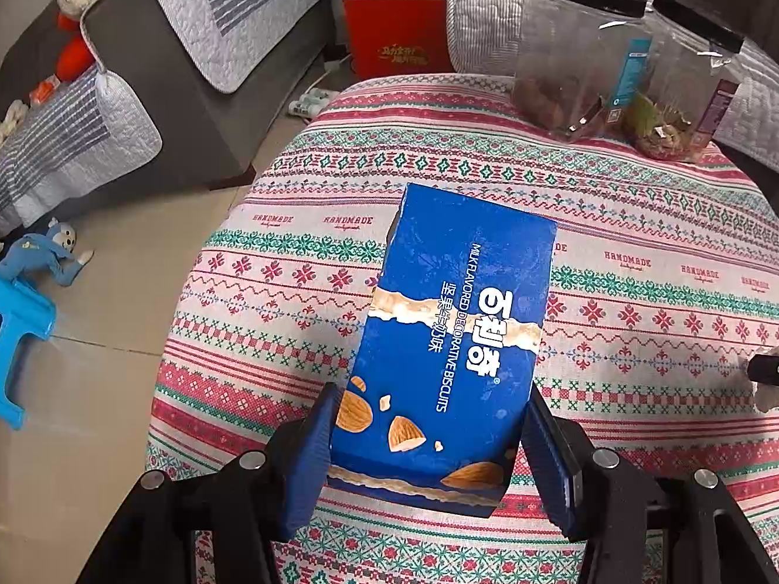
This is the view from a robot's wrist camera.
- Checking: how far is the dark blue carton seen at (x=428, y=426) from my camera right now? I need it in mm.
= 98
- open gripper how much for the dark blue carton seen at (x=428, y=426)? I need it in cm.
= 5.1
